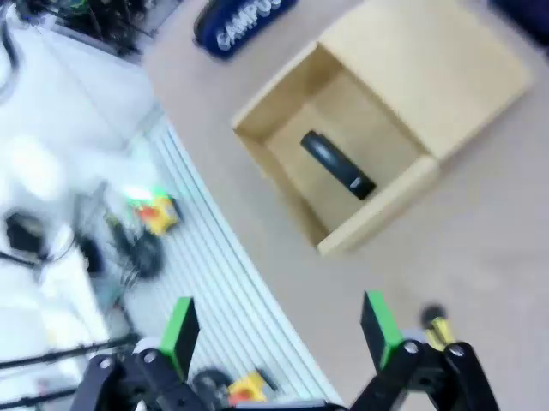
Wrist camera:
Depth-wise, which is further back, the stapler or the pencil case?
the pencil case

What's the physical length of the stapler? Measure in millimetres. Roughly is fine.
120 mm

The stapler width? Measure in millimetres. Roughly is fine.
31 mm

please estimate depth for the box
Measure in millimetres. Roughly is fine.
343 mm

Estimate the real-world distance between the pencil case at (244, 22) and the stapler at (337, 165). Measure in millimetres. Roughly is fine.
341 mm

